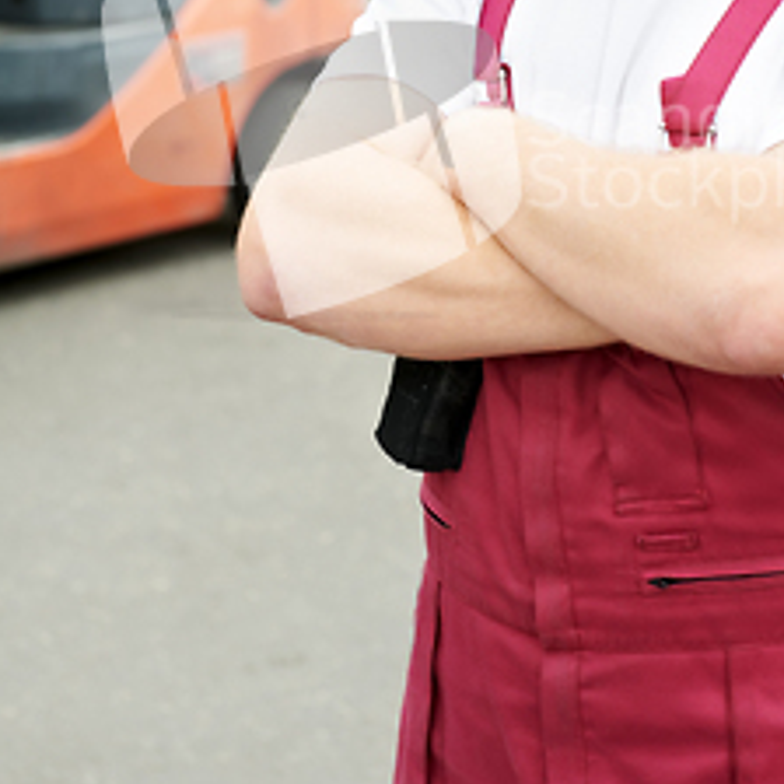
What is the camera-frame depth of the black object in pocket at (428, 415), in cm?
165.1
